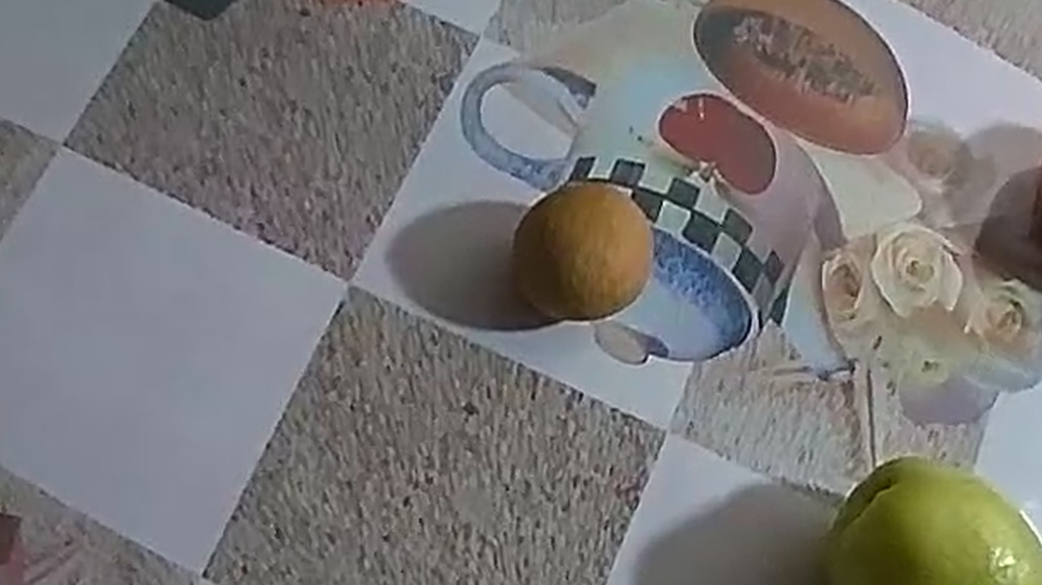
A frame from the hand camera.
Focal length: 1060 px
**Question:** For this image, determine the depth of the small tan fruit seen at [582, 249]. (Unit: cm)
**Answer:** approx. 18.4 centimetres

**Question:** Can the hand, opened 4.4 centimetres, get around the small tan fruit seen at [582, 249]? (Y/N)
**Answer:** Y

